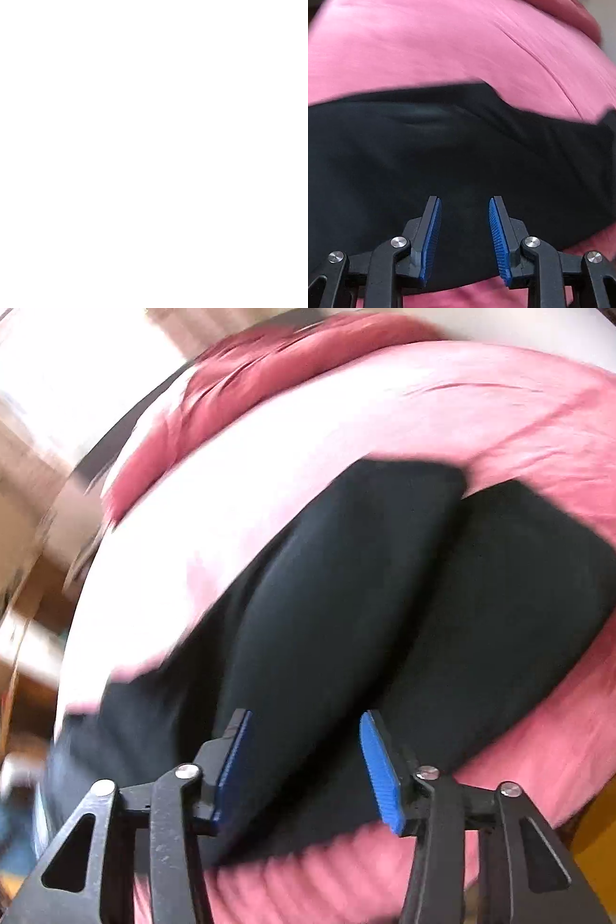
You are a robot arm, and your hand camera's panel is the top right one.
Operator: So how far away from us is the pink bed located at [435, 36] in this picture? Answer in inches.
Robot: 14.4 inches
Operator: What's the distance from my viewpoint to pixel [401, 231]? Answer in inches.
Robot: 6.4 inches
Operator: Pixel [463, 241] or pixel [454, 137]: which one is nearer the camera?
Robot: Pixel [463, 241]
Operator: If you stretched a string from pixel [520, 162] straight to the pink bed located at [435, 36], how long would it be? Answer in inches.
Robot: 11.5 inches
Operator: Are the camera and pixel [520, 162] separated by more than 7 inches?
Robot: Yes
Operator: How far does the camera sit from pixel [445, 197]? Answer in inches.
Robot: 7.7 inches
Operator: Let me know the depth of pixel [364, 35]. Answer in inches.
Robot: 12.1 inches
